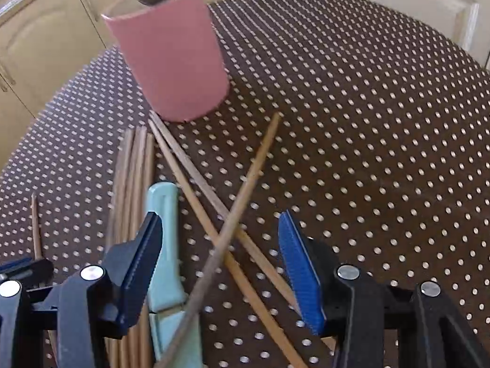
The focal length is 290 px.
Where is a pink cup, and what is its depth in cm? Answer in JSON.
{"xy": [167, 41], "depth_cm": 20.7}
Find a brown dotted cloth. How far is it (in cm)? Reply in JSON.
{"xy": [402, 158], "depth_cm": 18.2}
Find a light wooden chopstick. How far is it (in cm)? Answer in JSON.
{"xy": [204, 284], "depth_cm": 16.0}
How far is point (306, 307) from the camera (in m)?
0.074
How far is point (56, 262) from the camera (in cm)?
19.3
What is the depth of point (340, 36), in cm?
29.1
